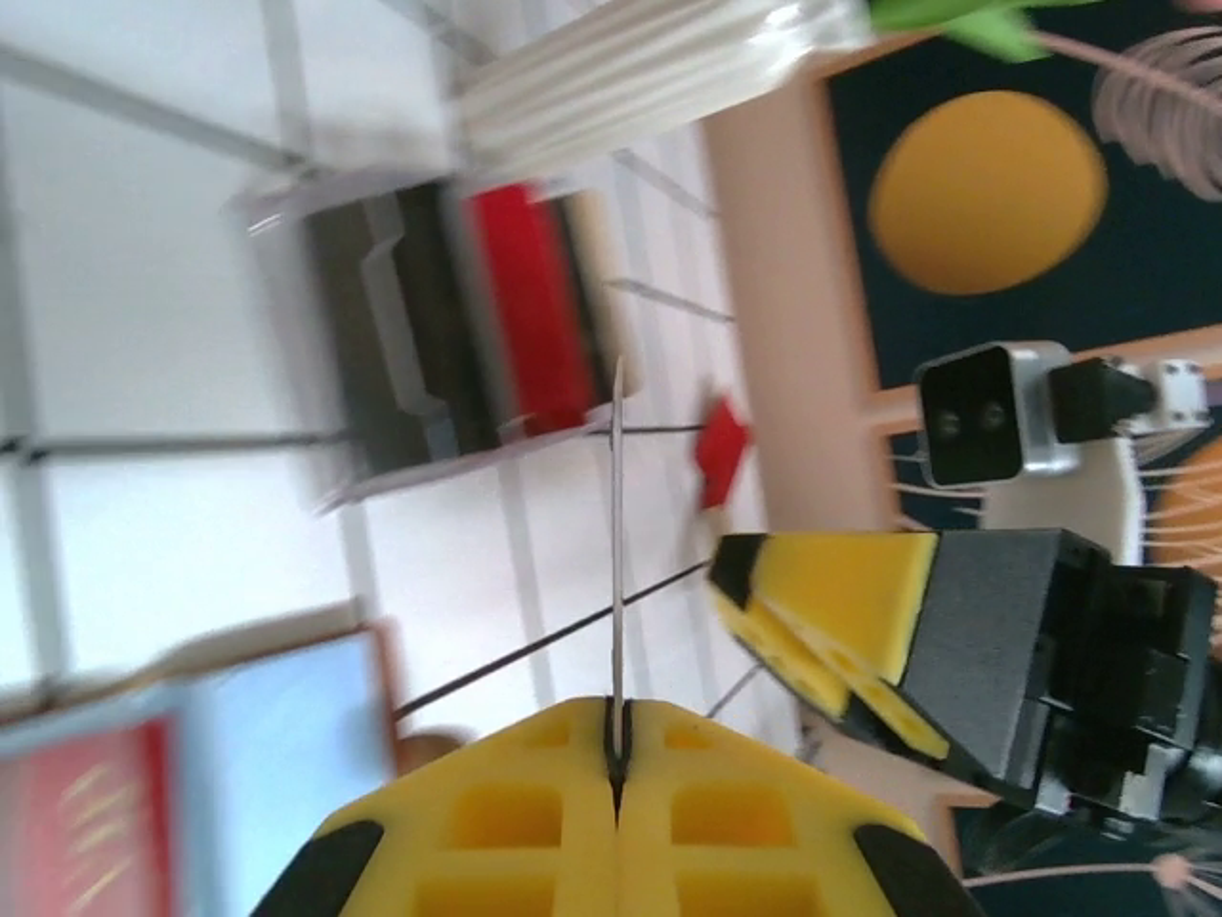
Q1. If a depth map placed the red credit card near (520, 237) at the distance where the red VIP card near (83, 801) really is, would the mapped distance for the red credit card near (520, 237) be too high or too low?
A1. too low

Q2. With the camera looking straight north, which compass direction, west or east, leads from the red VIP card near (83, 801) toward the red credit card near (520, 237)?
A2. east

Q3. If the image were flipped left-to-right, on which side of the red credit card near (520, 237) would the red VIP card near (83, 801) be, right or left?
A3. right

